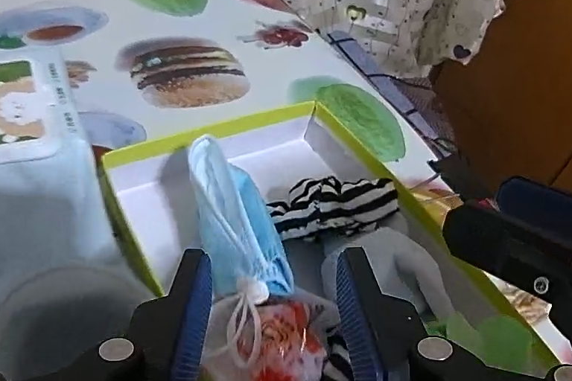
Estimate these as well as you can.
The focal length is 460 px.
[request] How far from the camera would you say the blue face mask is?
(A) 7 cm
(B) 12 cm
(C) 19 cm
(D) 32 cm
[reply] (C) 19 cm
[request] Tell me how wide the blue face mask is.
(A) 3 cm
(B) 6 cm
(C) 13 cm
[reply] (A) 3 cm
